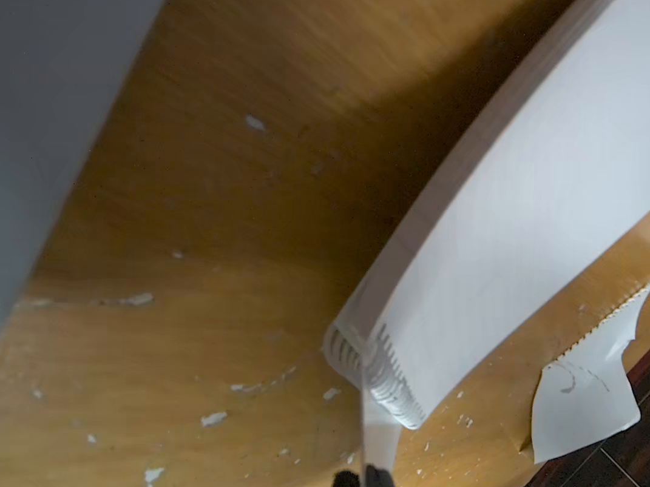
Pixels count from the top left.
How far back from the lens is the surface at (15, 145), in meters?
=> 0.07 meters
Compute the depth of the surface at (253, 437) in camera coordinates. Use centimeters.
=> 16 centimeters
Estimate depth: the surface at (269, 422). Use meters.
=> 0.16 meters
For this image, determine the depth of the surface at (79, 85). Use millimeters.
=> 69 millimeters
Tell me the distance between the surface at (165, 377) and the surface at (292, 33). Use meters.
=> 0.09 meters
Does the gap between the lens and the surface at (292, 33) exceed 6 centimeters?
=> yes
